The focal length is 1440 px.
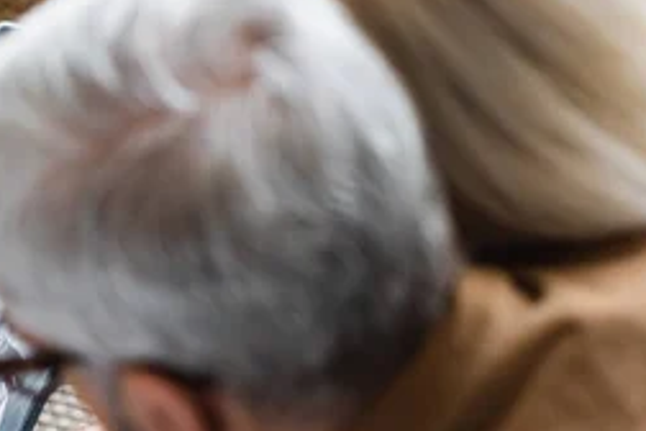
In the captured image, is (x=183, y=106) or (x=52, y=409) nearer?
(x=183, y=106)

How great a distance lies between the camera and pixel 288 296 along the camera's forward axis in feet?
1.88

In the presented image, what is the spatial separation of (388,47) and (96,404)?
22 centimetres

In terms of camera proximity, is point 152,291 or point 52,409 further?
point 52,409

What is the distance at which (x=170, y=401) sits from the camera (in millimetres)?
626

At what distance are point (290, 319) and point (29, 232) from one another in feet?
0.37

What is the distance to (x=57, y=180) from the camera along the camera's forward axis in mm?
575

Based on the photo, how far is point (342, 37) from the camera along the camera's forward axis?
0.58 metres

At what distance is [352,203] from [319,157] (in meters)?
0.02

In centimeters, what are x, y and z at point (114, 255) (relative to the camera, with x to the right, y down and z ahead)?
(-8, 2, 57)

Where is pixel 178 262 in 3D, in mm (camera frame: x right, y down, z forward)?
(-56, 18, 561)

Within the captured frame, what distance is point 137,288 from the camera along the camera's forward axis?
58cm

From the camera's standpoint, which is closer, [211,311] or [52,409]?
[211,311]

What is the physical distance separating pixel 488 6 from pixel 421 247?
0.11m

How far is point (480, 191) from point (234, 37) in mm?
144

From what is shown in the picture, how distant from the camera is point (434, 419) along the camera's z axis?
62 cm

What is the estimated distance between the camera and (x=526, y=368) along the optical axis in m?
0.62

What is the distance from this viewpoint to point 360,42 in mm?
585

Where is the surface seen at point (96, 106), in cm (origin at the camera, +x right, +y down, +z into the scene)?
(-9, -4, 56)

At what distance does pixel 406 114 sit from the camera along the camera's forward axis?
0.58 metres

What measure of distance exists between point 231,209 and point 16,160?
10 centimetres
